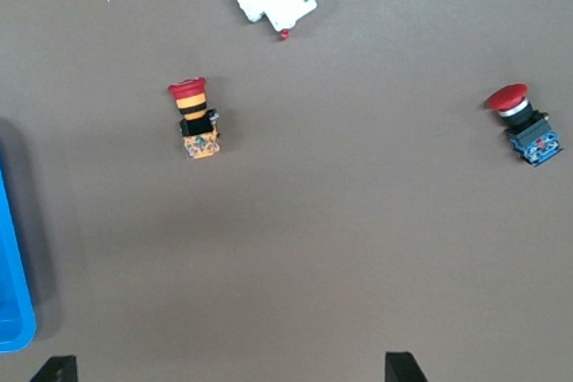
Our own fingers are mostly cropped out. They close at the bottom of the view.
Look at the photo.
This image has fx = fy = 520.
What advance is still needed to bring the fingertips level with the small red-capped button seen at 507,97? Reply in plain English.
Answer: 34.8 cm or so.
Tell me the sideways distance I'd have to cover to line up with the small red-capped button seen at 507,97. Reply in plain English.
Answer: 24.7 cm right, roughly.
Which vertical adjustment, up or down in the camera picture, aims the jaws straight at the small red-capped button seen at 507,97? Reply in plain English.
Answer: Head up to aim at the small red-capped button seen at 507,97.
